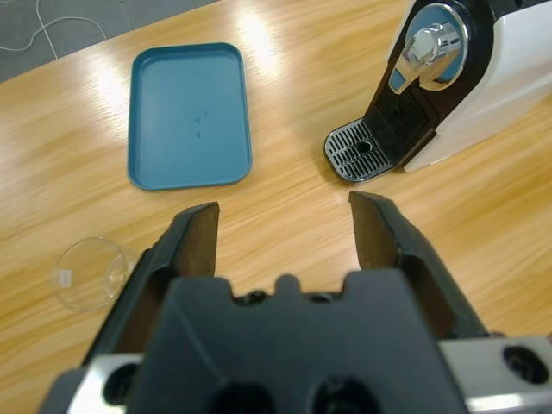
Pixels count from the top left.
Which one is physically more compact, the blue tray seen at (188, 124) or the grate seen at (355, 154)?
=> the grate
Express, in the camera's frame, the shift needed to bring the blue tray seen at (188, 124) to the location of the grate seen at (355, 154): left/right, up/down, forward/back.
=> 23.5 cm right, then 5.1 cm down, then 2.8 cm back
